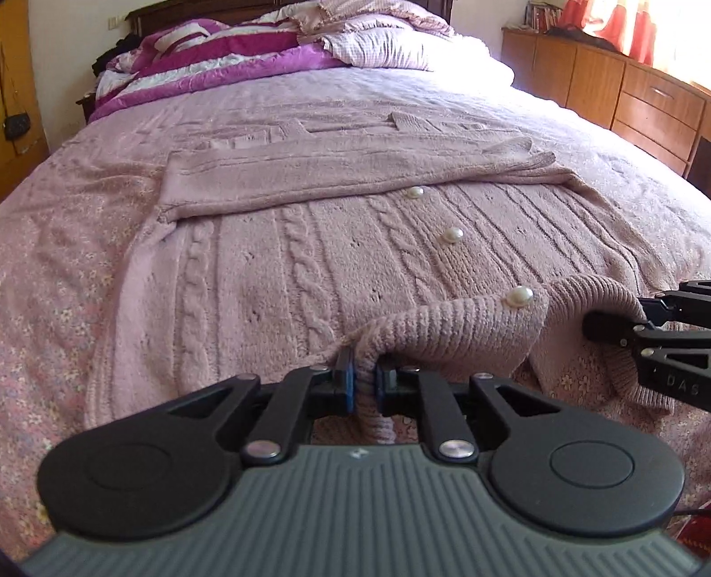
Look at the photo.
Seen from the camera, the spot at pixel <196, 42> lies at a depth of 47.0 in.
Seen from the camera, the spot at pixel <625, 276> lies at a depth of 8.4 in.
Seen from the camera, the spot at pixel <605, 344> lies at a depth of 6.3 in.
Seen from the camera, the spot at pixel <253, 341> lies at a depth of 6.5 in.
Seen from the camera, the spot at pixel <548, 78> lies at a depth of 61.4 in.
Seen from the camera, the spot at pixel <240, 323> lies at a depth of 6.8 in.
